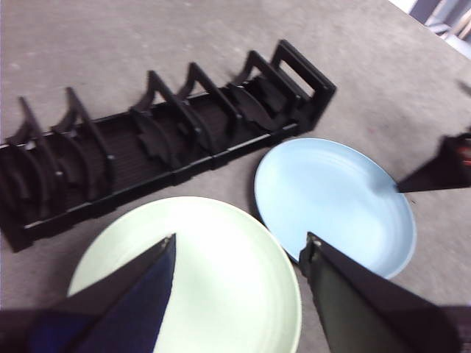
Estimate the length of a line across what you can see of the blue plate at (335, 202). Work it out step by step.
Real size ≈ 20.3 cm
Edges: (254, 190), (413, 219)
Size in the image = √((413 − 254)² + (219 − 190)²) = 162 px
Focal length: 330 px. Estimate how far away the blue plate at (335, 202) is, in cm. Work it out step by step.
Depth = focal length × real size ÷ size in the image = 330 × 20.3 ÷ 162 = 41.4 cm
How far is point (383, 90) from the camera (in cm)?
61.3
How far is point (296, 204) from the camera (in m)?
0.411
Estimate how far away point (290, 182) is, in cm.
42.9
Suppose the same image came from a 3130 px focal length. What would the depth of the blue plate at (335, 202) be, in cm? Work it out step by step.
Depth = focal length × real size ÷ size in the image = 3130 × 20.3 ÷ 162 = 392.2 cm
